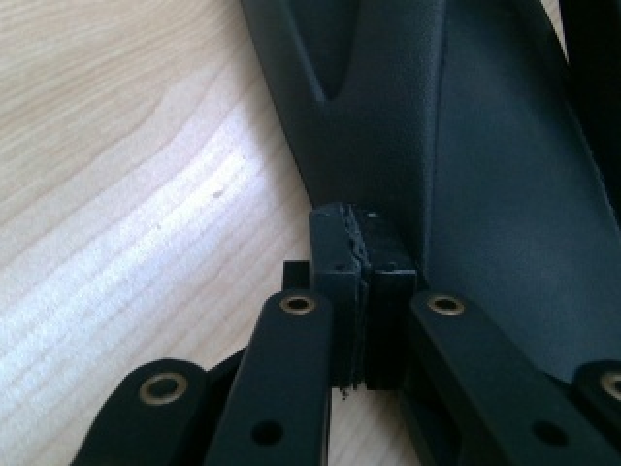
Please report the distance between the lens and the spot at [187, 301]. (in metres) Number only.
0.115
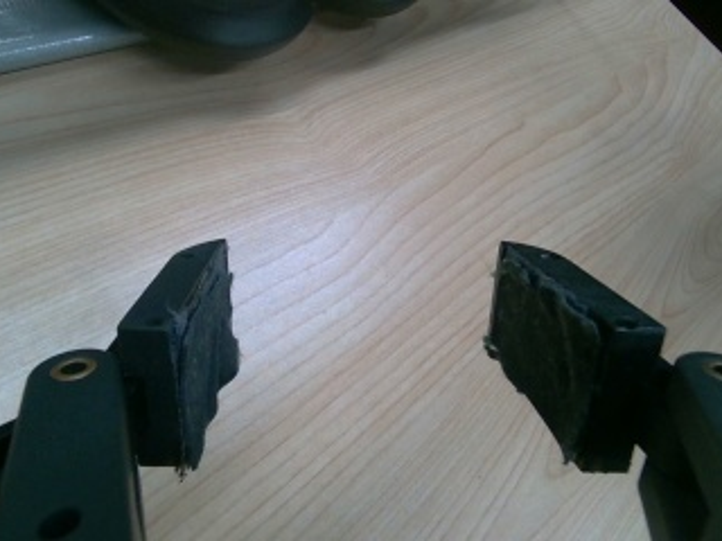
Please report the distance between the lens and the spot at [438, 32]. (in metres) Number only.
0.303
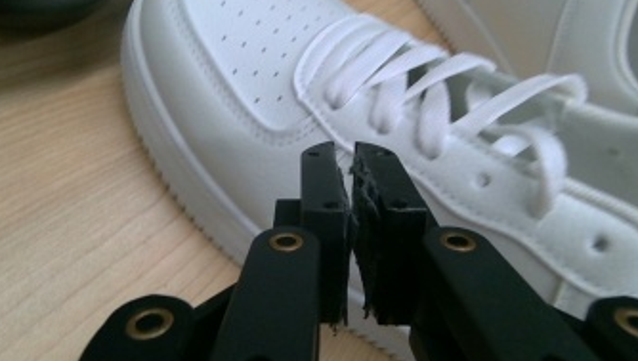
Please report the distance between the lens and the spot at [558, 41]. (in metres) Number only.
0.222
